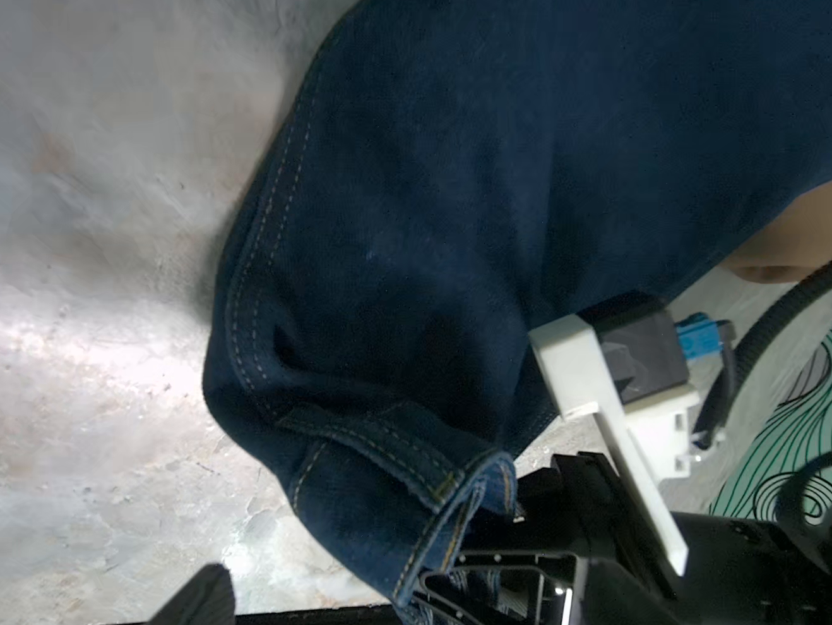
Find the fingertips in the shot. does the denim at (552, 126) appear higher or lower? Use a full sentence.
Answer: The denim at (552, 126) is higher in the shot.
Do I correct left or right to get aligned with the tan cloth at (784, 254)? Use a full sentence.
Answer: To center on the tan cloth at (784, 254), the arm must translate right.
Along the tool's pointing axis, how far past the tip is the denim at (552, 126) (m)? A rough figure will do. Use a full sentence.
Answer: For the fingertips to be even with the denim at (552, 126), the arm must advance 0.14 m.
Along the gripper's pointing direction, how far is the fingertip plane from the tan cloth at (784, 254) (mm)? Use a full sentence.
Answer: Only counting the approach direction, the tan cloth at (784, 254) is forward of the fingertip plane by 236 mm.
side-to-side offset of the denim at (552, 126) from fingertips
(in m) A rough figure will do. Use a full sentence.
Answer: The lateral move that lines the hand up with the denim at (552, 126) is 0.06 m to the right.
